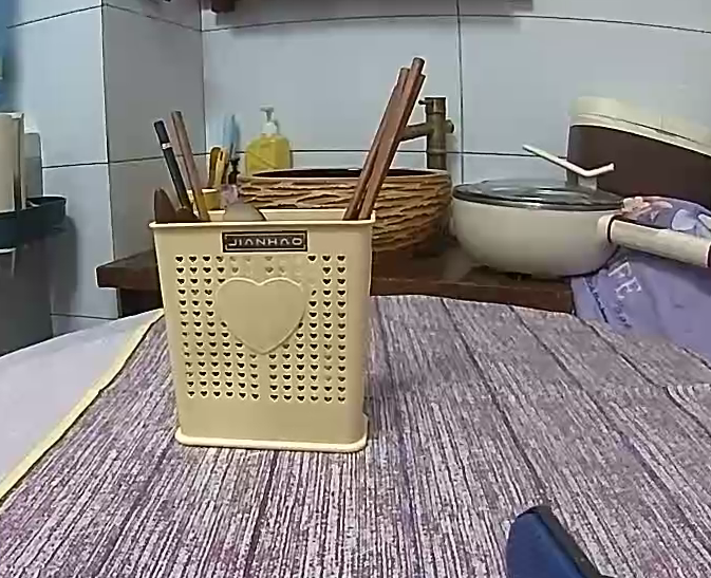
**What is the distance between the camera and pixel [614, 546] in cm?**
Around 31.1 cm.

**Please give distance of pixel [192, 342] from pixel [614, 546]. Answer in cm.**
The distance is about 28.8 cm.

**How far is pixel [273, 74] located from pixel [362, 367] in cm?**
I'd say 113.8 cm.

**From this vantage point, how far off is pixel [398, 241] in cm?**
That's 105.7 cm.

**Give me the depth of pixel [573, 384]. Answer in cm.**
It's roughly 54.3 cm from the lens.

